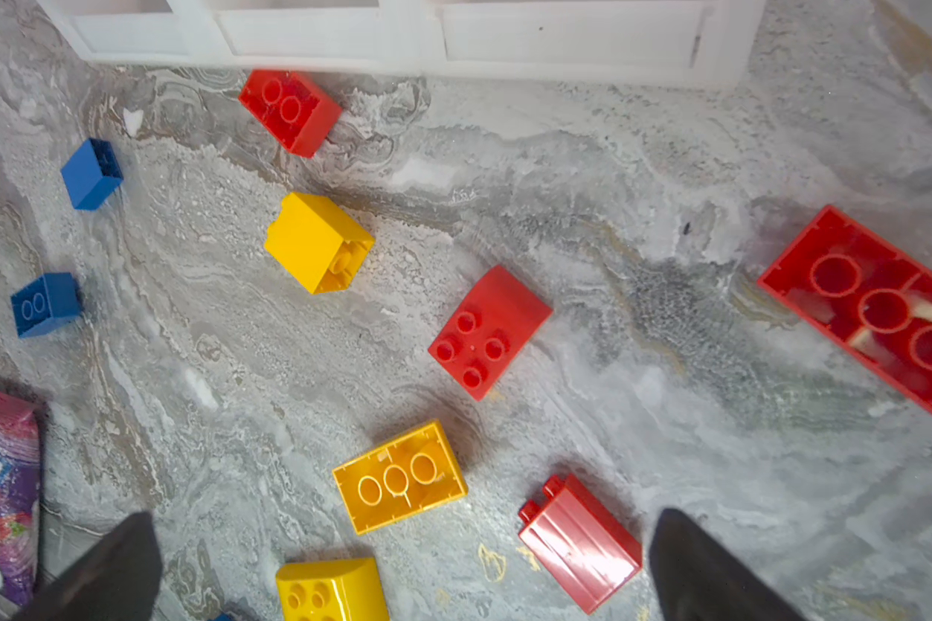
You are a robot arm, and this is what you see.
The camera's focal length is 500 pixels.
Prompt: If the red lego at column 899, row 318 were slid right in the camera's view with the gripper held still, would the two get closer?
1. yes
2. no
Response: 2

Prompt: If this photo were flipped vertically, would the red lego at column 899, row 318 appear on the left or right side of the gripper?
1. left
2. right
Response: 2

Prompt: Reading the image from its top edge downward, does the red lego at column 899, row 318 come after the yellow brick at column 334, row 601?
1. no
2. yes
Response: 1

